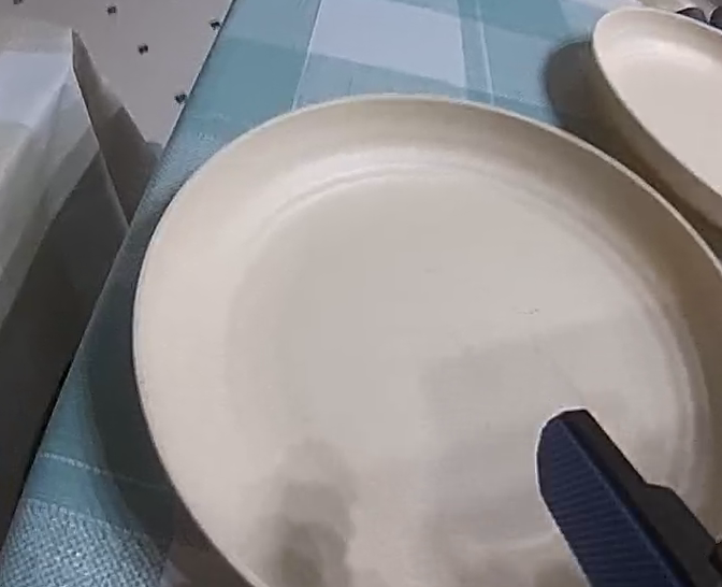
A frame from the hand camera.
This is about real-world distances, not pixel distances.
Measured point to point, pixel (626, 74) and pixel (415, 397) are 11.8 inches apart.
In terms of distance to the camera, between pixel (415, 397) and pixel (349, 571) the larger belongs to pixel (415, 397).
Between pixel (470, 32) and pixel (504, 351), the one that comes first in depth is pixel (504, 351).
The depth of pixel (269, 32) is 14.1 inches.
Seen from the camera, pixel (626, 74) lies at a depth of 15.9 inches.
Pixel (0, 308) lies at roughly 15.8 inches from the camera.
